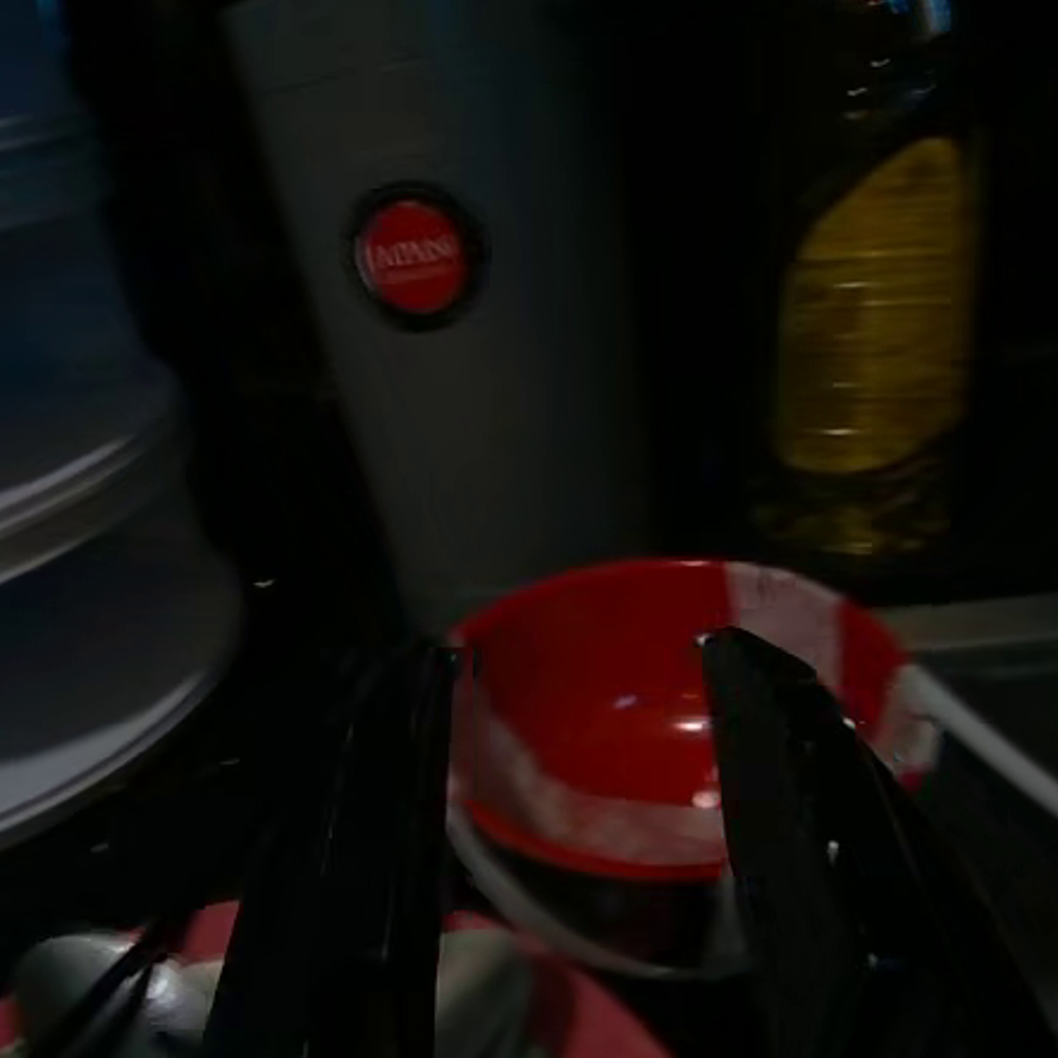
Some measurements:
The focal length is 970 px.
Grasp planning: width of the red round badge?
(1) 38 mm
(2) 20 mm
(3) 71 mm
1

What's the camera's distance to the red round badge?
(1) 310 mm
(2) 558 mm
(3) 173 mm
1

